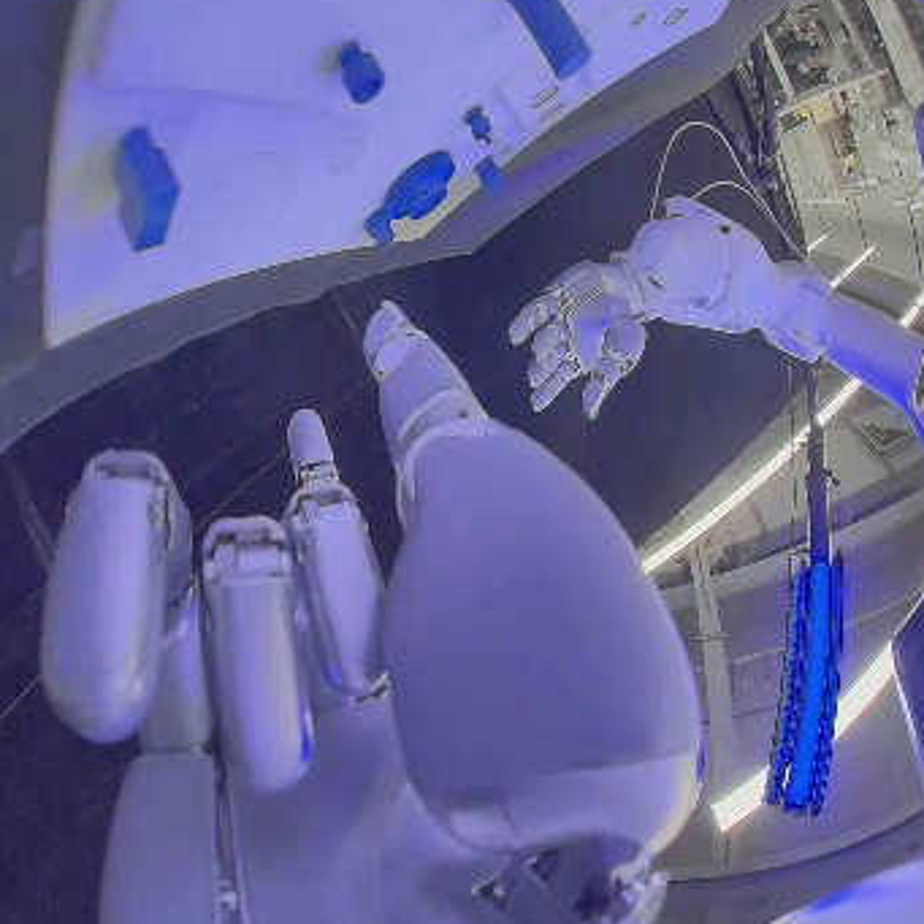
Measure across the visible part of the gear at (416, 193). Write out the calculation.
Actual size ≈ 7.8 cm
Endpoints: (373, 237), (451, 159)
Apparent size = √((451 − 373)² + (237 − 159)²) = 110 px
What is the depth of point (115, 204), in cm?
8.6
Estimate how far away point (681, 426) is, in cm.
111.8
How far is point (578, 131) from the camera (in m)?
0.354
